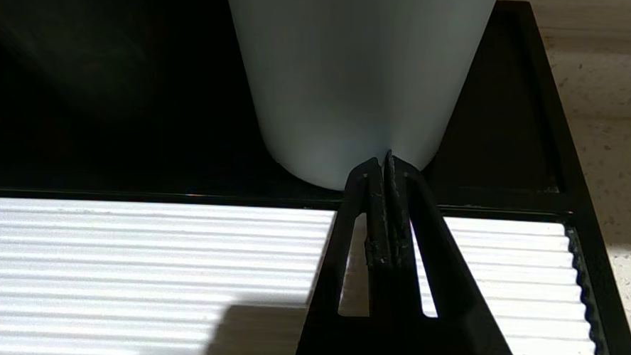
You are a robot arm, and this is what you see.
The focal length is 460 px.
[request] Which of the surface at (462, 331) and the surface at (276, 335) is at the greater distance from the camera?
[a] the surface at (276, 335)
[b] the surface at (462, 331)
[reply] a
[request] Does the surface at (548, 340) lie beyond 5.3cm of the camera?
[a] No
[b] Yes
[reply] b
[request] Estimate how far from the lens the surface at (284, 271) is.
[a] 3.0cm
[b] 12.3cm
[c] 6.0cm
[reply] b
